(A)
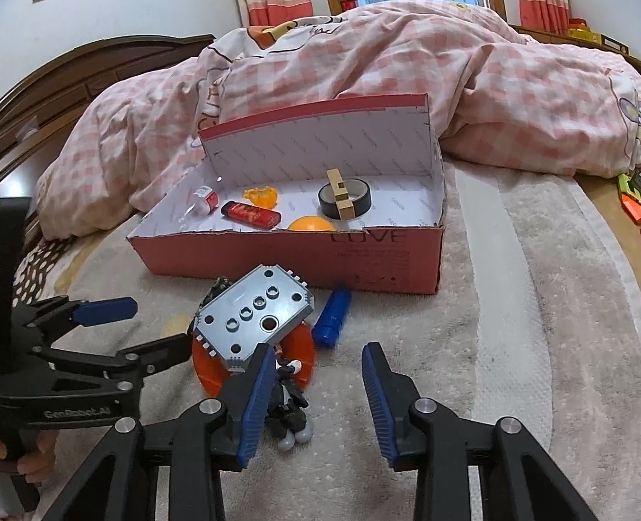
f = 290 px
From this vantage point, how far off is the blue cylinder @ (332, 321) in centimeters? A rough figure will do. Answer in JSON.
{"answer_cm": 16}

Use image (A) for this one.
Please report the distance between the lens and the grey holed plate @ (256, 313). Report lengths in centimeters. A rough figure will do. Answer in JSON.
{"answer_cm": 15}

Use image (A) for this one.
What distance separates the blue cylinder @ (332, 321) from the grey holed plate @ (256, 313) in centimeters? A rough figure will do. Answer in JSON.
{"answer_cm": 4}

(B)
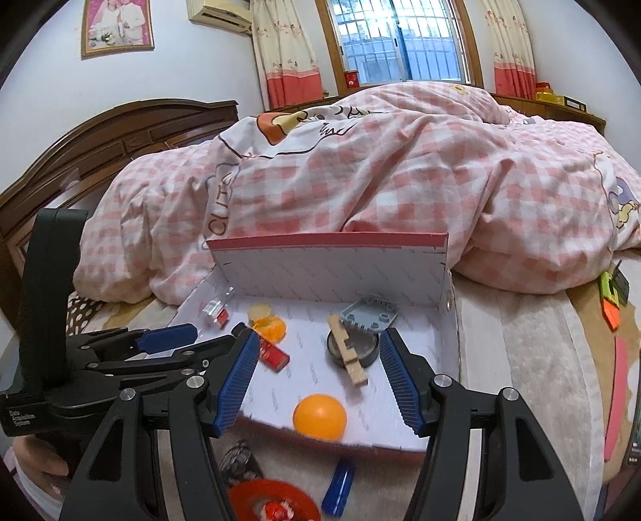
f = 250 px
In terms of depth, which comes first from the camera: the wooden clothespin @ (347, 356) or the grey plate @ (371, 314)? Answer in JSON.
{"answer": "wooden clothespin"}

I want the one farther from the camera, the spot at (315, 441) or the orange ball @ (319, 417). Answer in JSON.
{"answer": "orange ball @ (319, 417)"}

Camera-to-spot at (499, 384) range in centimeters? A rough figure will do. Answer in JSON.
{"answer_cm": 16}

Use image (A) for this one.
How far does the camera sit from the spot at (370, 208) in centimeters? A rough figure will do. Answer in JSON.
{"answer_cm": 26}

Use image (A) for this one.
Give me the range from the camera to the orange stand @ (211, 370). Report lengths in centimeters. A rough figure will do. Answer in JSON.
{"answer_cm": 14}

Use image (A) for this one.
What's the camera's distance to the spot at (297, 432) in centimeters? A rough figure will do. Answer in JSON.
{"answer_cm": 13}

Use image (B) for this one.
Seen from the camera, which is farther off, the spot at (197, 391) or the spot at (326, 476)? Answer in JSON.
{"answer": "spot at (326, 476)"}

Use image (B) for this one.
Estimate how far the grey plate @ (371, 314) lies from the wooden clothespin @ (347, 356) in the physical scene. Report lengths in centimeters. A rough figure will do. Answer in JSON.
{"answer_cm": 6}

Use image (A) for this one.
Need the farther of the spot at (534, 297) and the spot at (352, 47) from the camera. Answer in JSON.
{"answer": "spot at (352, 47)"}

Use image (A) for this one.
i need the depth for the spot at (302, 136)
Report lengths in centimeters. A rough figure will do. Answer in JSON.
{"answer_cm": 30}

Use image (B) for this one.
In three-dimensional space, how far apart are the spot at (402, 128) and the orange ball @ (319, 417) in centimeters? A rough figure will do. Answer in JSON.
{"answer_cm": 28}

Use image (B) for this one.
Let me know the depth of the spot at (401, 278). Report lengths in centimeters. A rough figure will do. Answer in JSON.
{"answer_cm": 23}

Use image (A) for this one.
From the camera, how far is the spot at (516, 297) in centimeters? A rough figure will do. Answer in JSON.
{"answer_cm": 16}

